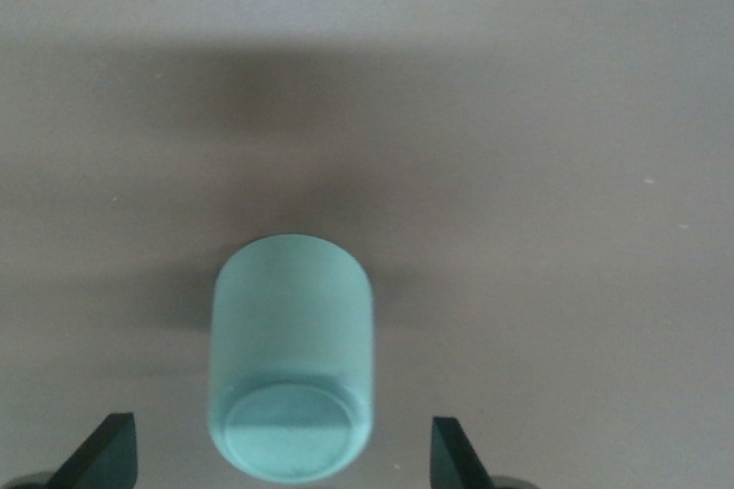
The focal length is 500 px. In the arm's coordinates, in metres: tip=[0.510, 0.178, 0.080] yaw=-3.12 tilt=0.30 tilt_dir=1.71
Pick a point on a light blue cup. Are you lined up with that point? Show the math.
Light blue cup: pixel (291, 354)
Spot straight below the gripper: (289, 420)
Error right in the image ≈ 0.001 m
Error up in the image ≈ 0.023 m
Image right, in the arm's axes = (cos(yaw), sin(yaw)) = (cos(-3.12), sin(-3.12)) = (-1.000, -0.022)
Image up, in the arm's axes = (-sin(yaw), cos(yaw)) = (0.022, -1.000)
Move = error right × image right + error up × image up = 0.001 × (-1.000, -0.022) + 0.023 × (0.022, -1.000) = (0.000, -0.023) m
Goal = tip + move = (0.510, 0.178) + (0.000, -0.023) = (0.510, 0.155) m
Length of the move = √(0.000² + (-0.023)²) = 0.023 m
Lined up (within 0.02 m)? 0.023 ≥ 0.02, so no
